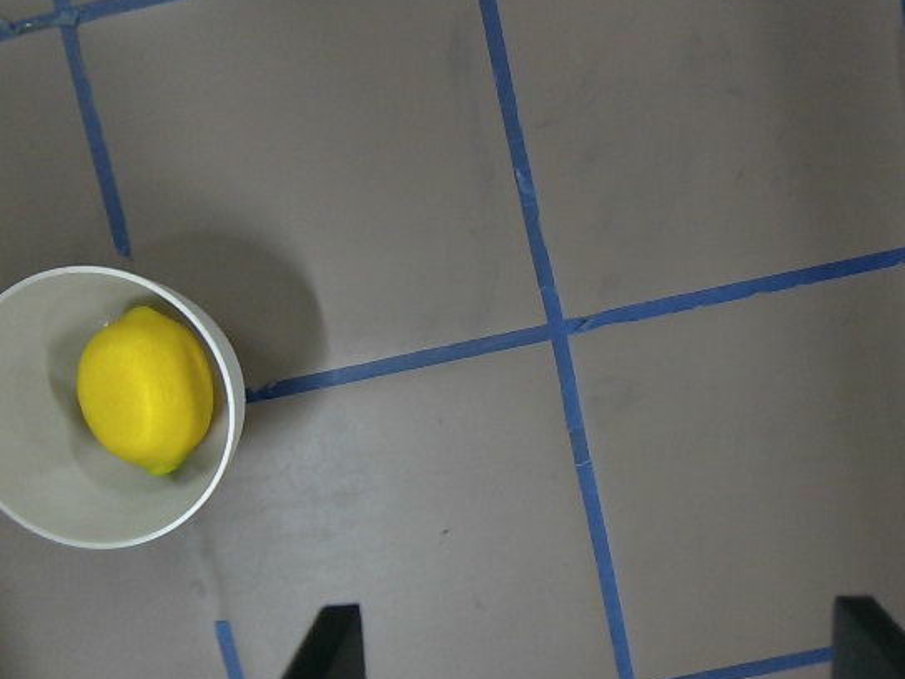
The side offset from the fingertips to the bowl located at (x=49, y=505) works out to 28.4 centimeters to the left.
The bowl located at (x=49, y=505) lies ahead of the gripper tips, along the gripper axis, by 26.2 centimeters.
